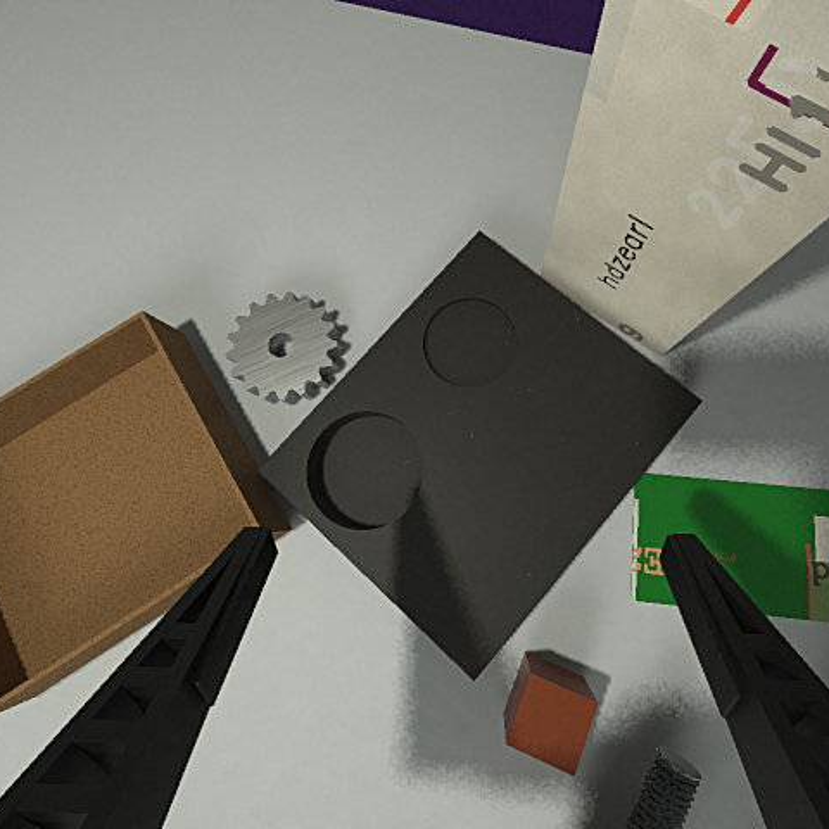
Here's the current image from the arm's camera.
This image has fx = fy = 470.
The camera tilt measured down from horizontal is 76 deg.
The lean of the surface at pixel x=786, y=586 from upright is 90 deg.
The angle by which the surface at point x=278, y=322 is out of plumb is 90 deg.
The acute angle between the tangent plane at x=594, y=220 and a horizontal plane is 90 deg.
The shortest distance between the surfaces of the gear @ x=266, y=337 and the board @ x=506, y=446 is 0.8 cm.
